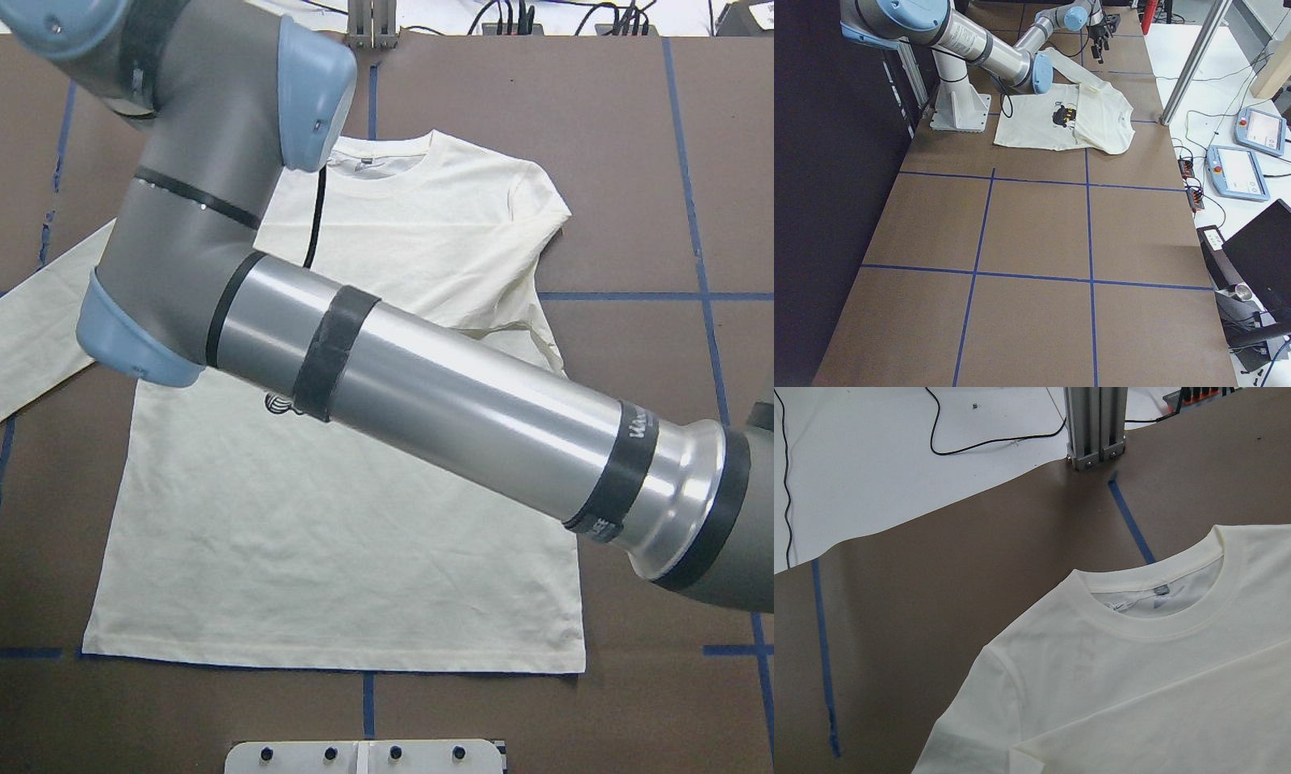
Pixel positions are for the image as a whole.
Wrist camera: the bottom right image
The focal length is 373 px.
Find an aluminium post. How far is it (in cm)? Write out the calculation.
Pixel: (1094, 427)
Edges: (1067, 429), (1125, 429)
Span in pixels = 1125 - 1067 = 58 px
Actual span ≈ 7.0 cm
Distance from the camera = focal length × actual span / span in pixels = 373 × 7.0 / 58 = 45.0 cm
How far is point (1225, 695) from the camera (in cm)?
35.8
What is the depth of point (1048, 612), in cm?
41.7
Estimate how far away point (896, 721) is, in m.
0.41
